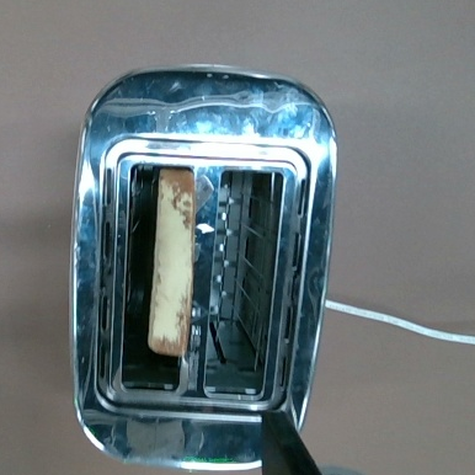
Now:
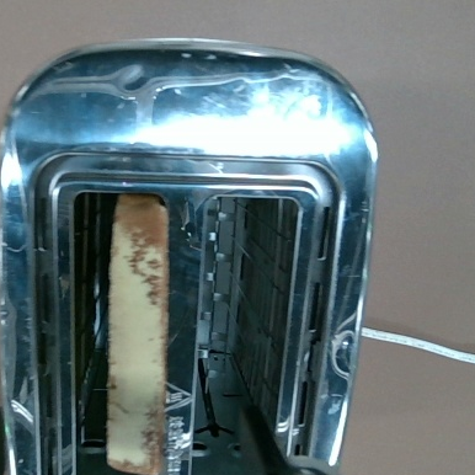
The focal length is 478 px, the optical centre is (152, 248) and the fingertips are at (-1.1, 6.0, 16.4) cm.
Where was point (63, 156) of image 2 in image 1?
[124, 140]
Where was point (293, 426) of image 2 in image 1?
[280, 339]
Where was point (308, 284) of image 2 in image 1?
[290, 233]
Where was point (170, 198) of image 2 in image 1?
[196, 170]
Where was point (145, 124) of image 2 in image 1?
[181, 120]
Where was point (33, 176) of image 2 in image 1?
[103, 153]
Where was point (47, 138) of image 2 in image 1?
[115, 127]
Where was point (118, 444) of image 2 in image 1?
[160, 324]
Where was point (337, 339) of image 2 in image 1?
[311, 271]
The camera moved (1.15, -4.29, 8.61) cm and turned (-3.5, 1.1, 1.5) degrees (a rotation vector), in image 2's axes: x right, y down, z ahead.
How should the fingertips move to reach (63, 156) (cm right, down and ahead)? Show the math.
Same point in image 1: (124, 140)
Lens distortion: small
Without the rotation = (124, 140) rotated by (3.5, -1.1, -1.5) degrees = (111, 110)
Disparity in x = 111 − 63 = 48 px
Pixels from centre = 111 − 152 = -41 px
Depth = (focal length × move right − pixels from centre × move ahead) / disparity = (478 × 1.15 − (-41) × 8.61) / 48 = (549.7 − (-353.01)) / 48 = 902.71 / 48 = 18.8 cm
Right of the camera = (x − centre x) × depth / focal length = (63 − 152) × 18.8 / 478 = -3.5 cm
Down from the camera = (y − centre y) × depth / focal length = (156 − 248) × 18.8 / 478 = -3.6 cm
From the fingertips = (right, down, depth) − fingertips = (-3.5, -3.6, 18.8) − (-1.1, 6.0, 16.4) = (-2.4, -9.6, 2.4) cm
Would closing now pinch that exact spot? no
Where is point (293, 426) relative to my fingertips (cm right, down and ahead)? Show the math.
Same point in image 1: (280, 339)
Lens distortion: small
Without the rotation = (280, 339) rotated by (3.5, -1.1, -1.5) degrees = (271, 305)
Disparity in y = 305 − 426 = -121 px
Pixels from centre = 305 − 248 = 57 px
Depth = (focal length × move down − pixels from centre × move ahead) / disparity = (478 × (-4.29) − 57 × 8.61) / (-121) = (-2050.62 − 490.77) / (-121) = -2541.39 / (-121) = 21.0 cm
Right of the camera = (x − centre x) × depth / focal length = (293 − 152) × 21.0 / 478 = 6.2 cm
Down from the camera = (y − centre y) × depth / focal length = (426 − 248) × 21.0 / 478 = 7.8 cm
From the fingertips = (right, down, depth) − fingertips = (6.2, 7.8, 21.0) − (-1.1, 6.0, 16.4) = (7.3, 1.8, 4.6) cm
Would closing now pinch that exact spot? no
